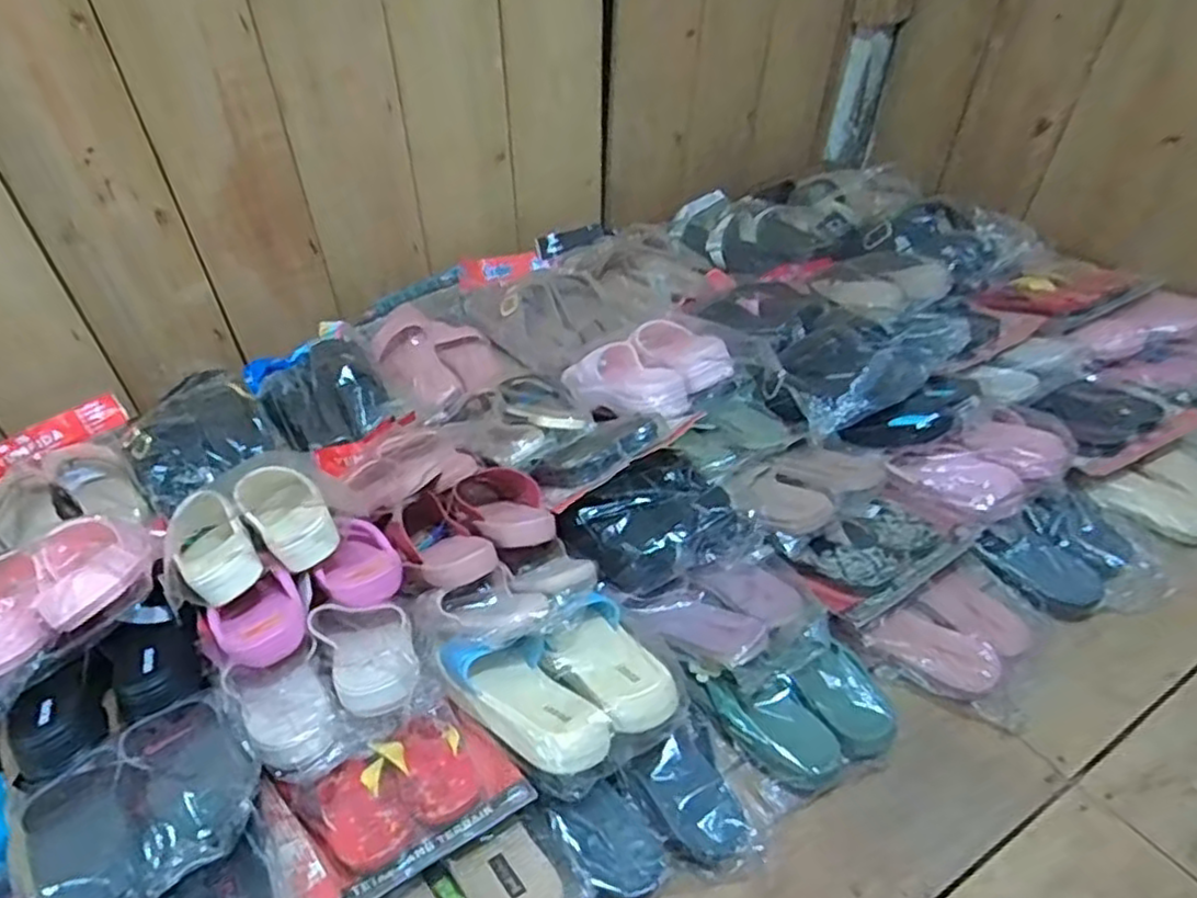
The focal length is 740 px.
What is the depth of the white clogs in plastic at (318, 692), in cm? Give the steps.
Edge pixels: (245, 735), (413, 634)
Physical span ≈ 19.5 cm
Apparent span = √((413 - 245)² + (735 - 634)²) = 196 px
Depth = focal length × physical span / apparent span = 740 × 19.5 / 196 = 73.6 cm
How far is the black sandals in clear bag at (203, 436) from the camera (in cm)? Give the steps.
Edge pixels: (134, 474), (255, 397)
Physical span ≈ 20.4 cm
Apparent span = √((255 - 134)² + (474 - 397)²) = 143 px
Depth = focal length × physical span / apparent span = 740 × 20.4 / 143 = 105.6 cm
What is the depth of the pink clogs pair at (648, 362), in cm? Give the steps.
Edge pixels: (585, 407), (720, 337)
Physical span ≈ 21.3 cm
Apparent span = √((720 - 585)² + (407 - 337)²) = 152 px
Depth = focal length × physical span / apparent span = 740 × 21.3 / 152 = 103.7 cm
